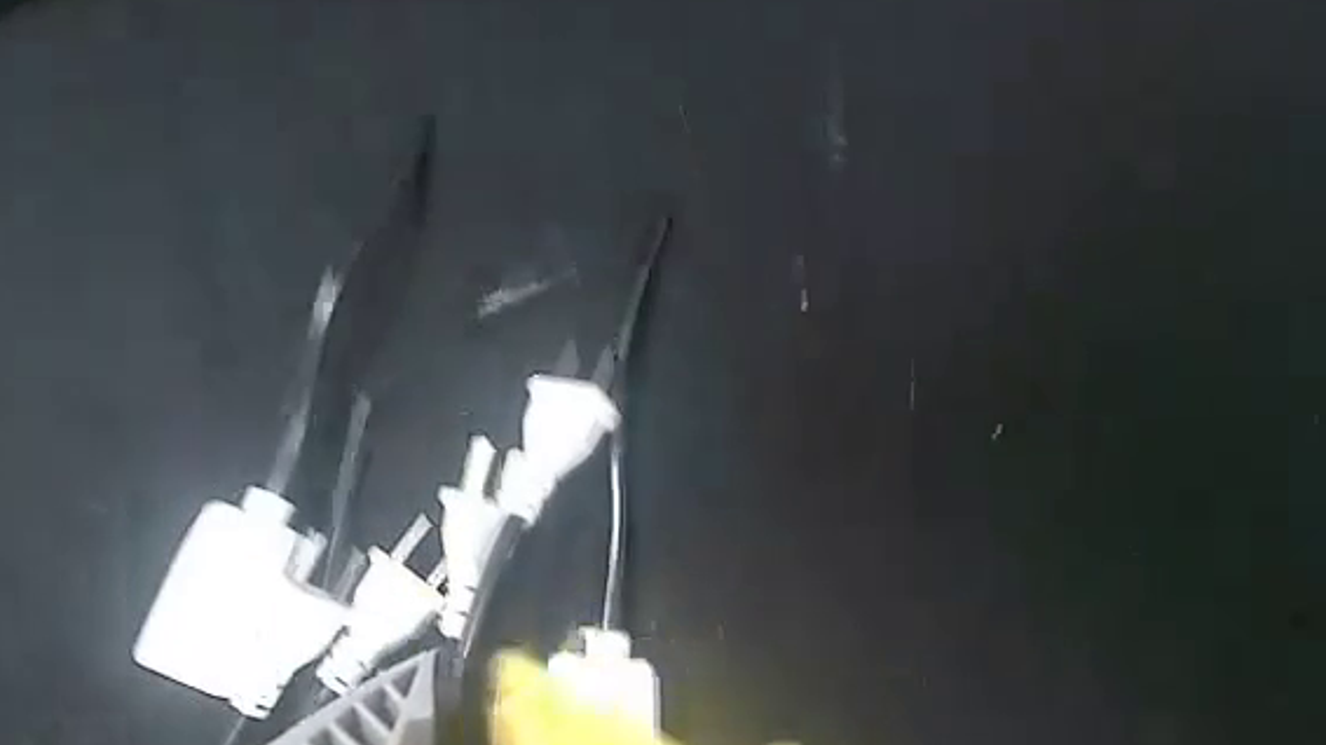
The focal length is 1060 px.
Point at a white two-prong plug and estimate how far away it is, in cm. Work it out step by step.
Location: (397, 603)
Endpoints: (354, 592), (427, 624)
Apparent size = sqrt((427 - 354)**2 + (624 - 592)**2) = 80 px
True size ~ 2.2 cm
Depth = focal length * true size / apparent size = 1060 * 2.2 / 80 = 29.1 cm
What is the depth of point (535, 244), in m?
0.319
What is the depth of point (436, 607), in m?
0.285
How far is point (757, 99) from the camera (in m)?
0.315
